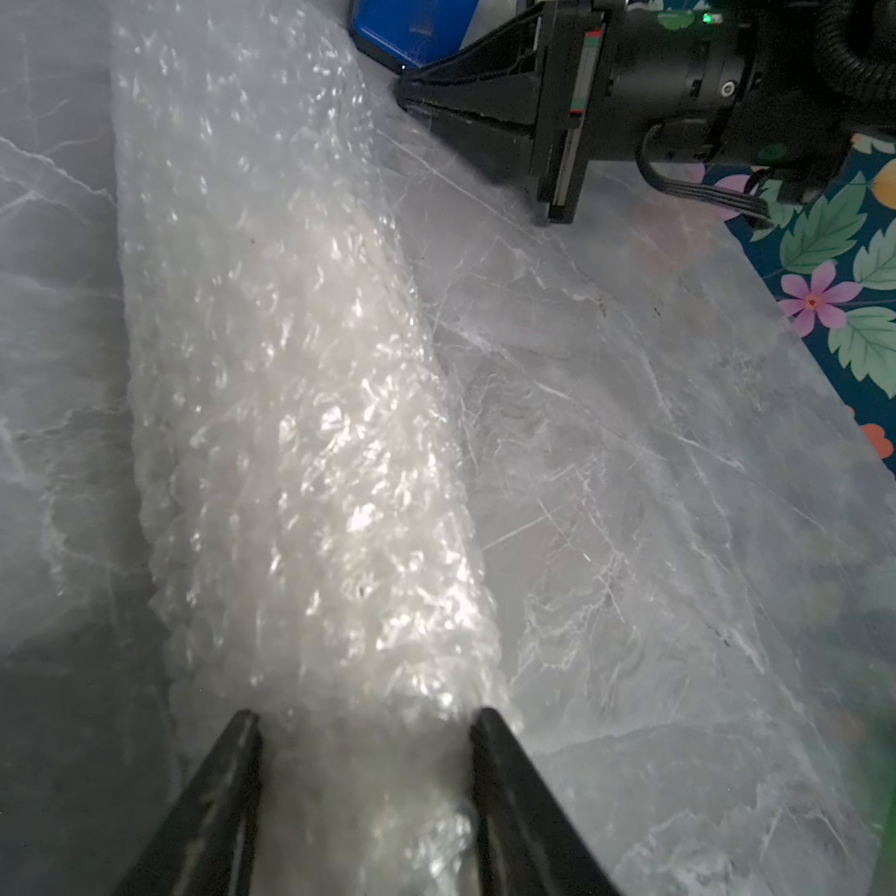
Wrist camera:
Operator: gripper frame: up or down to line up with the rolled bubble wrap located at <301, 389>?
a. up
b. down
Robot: a.
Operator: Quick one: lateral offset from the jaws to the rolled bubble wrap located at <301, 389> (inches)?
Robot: Left: 0.6 inches
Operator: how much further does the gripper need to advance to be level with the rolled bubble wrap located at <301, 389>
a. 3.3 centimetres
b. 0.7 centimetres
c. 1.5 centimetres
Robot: a.
